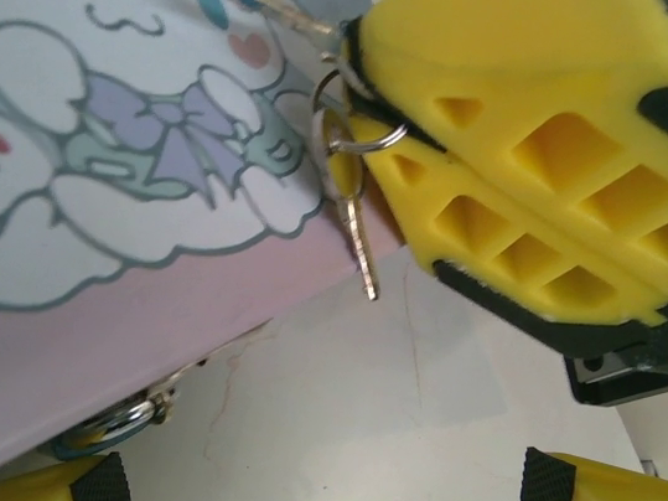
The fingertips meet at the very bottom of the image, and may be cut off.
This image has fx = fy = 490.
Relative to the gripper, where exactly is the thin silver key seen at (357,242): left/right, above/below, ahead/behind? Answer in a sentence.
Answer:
The fingertips need to go 0.005 m to the right, 0.046 m up and 0.005 m forward.
